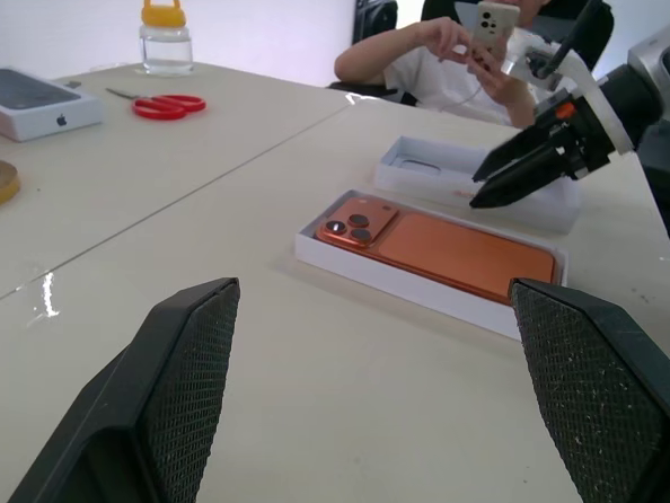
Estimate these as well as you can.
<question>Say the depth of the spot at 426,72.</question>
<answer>Around 114.6 cm.</answer>
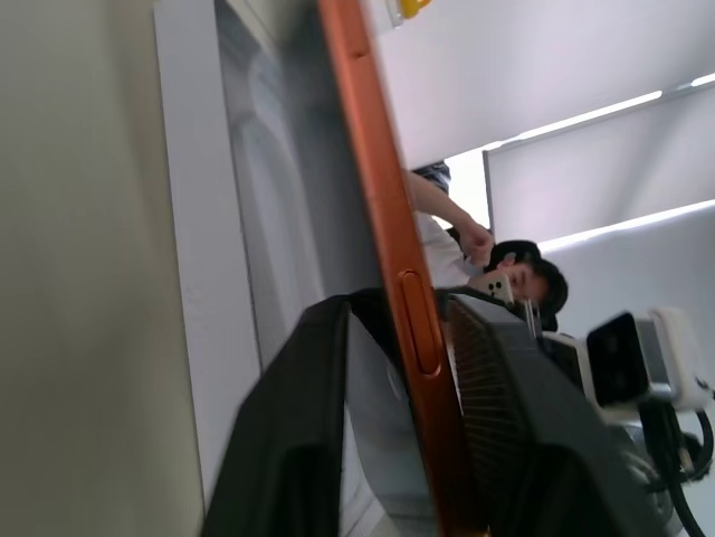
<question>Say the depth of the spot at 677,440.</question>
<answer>Around 23.6 cm.</answer>
